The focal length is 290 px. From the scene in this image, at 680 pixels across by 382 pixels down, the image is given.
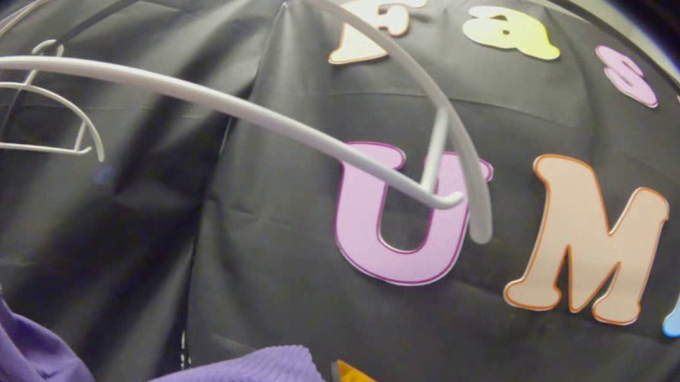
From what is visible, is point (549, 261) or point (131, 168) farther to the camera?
point (131, 168)

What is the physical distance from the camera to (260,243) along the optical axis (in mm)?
627

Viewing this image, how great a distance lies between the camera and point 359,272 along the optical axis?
54.7 centimetres

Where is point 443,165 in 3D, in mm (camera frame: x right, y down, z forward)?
(189, -59, 502)

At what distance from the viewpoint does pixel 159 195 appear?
1.927ft

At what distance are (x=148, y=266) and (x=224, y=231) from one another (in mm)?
229

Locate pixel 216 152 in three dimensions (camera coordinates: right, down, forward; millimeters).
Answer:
(-317, -127, 694)

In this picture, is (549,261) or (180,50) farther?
(180,50)

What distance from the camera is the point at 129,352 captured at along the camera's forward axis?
1.505 feet

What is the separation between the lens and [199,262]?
65.0 cm

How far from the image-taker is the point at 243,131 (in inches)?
27.43

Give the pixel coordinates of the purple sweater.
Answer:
(9, 364)

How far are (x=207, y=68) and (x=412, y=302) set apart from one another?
78.8 cm

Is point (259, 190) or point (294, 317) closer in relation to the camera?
point (294, 317)

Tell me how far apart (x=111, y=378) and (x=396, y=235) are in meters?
0.83

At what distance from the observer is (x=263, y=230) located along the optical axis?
633mm

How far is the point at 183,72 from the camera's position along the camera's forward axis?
0.58 metres

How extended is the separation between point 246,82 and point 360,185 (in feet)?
1.52
